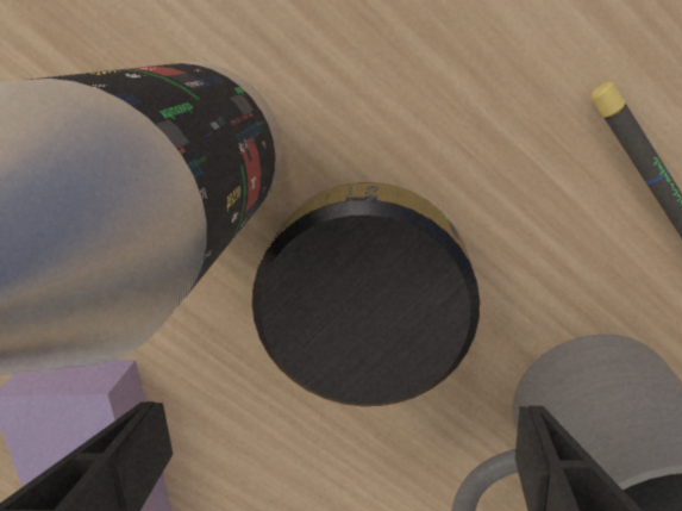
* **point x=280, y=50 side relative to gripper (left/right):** Left.
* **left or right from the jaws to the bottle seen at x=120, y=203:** Left.
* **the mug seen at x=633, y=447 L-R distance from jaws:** 91 millimeters to the right.
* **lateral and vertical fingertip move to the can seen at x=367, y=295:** 2 millimeters to the right, then 9 millimeters up.
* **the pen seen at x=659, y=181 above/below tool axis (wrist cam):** 46 millimeters up.
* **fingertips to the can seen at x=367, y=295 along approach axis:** 66 millimeters.
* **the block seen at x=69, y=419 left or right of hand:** Left.
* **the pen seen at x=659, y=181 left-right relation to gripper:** Right.
